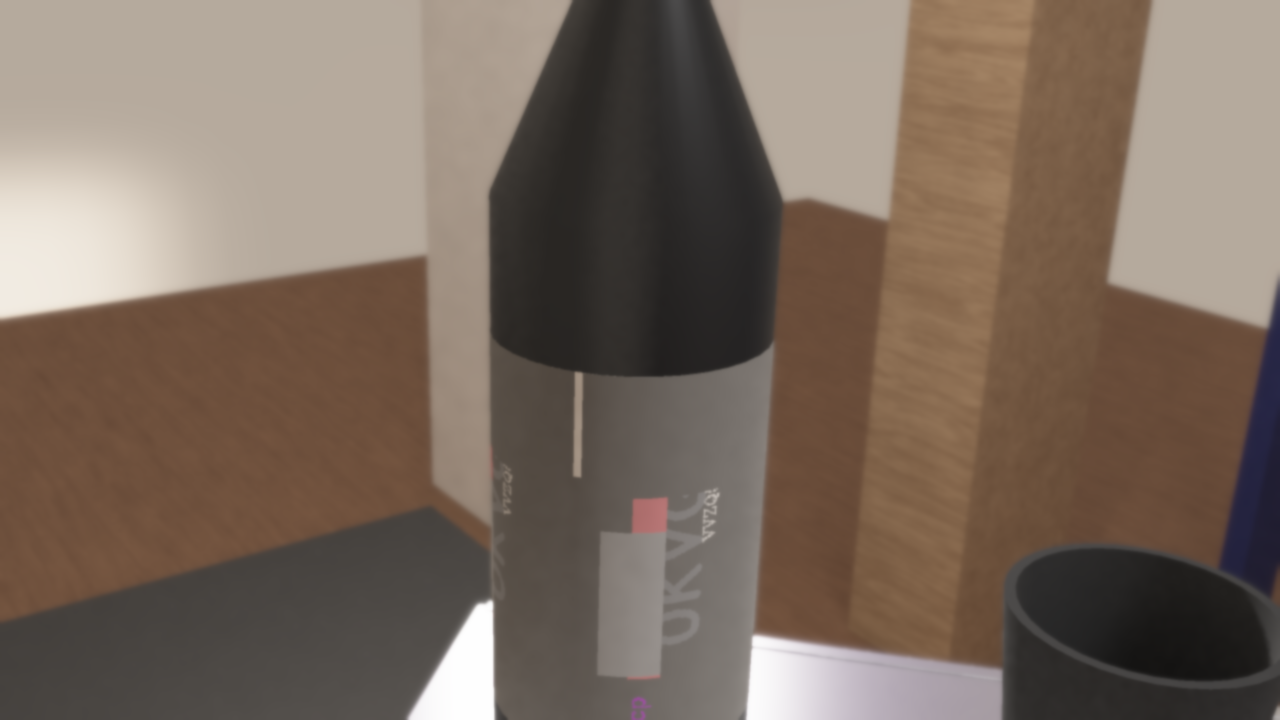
> What is the direct line distance between pixel column 368, row 430 and pixel column 597, row 541 in centimetres? Leave out the unit.
341.3
> What depth would a depth sensor at the camera report for pixel column 511, row 342 in centimetres? Leave out the unit.
32.4
> Could you estimate how far pixel column 597, row 541 is from the camera in centimetres? Leave out the unit.
32.7
> How far apart, point to point, are pixel column 1117, row 452 and pixel column 511, row 342 in centimetres? Leave out the unit.
363.1
